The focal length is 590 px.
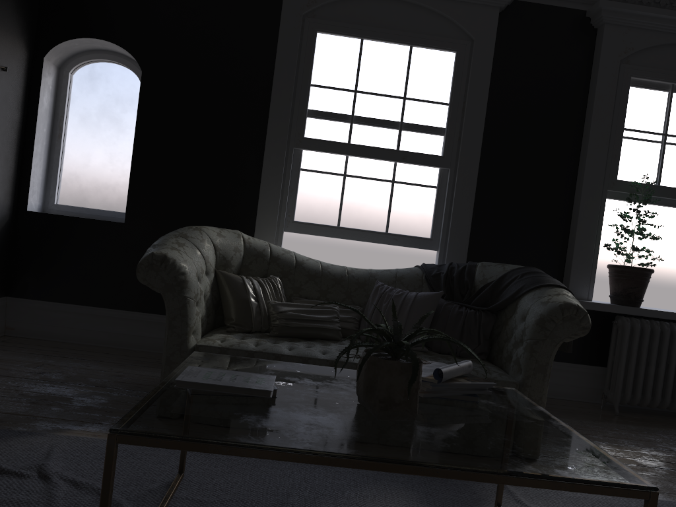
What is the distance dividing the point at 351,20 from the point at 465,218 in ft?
6.42

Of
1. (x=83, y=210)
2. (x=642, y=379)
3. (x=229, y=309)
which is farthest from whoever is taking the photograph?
(x=83, y=210)

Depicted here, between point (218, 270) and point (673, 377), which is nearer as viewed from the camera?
point (218, 270)

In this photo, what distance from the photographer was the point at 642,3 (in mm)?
5181

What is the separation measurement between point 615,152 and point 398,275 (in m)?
2.30

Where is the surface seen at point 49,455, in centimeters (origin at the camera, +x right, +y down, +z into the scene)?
(-128, 85, 260)

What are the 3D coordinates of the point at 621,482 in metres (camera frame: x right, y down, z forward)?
(0.76, 0.58, 1.56)

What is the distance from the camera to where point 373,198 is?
513cm

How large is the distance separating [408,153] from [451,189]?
1.60 ft

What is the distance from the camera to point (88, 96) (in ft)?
17.5

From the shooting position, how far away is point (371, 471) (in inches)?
115

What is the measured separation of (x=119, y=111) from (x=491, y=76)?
11.1ft

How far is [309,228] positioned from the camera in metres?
5.08

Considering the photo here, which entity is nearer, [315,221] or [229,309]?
[229,309]

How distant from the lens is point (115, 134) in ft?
17.6

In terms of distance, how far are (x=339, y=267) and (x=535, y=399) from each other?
1788 millimetres

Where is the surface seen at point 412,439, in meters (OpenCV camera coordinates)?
(0.22, 0.51, 1.70)

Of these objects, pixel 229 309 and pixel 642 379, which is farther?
pixel 642 379

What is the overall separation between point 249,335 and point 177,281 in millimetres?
649

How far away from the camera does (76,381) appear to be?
153 inches

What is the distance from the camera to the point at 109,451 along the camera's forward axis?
4.86ft

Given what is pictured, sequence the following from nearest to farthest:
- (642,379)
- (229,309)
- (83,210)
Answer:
1. (229,309)
2. (642,379)
3. (83,210)

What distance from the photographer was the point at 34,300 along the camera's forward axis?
199 inches
